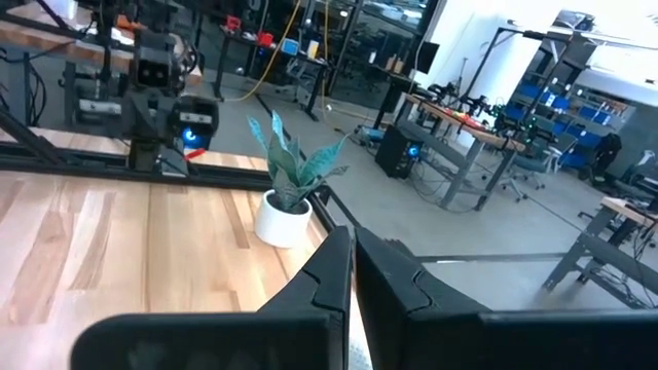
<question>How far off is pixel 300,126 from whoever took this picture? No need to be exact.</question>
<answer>approx. 442 cm</answer>
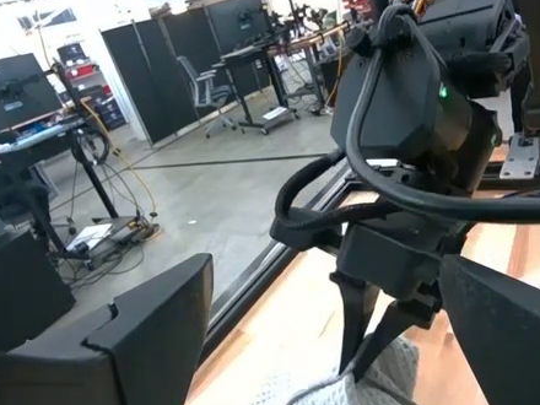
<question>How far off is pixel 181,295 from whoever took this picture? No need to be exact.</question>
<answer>approx. 8 cm</answer>
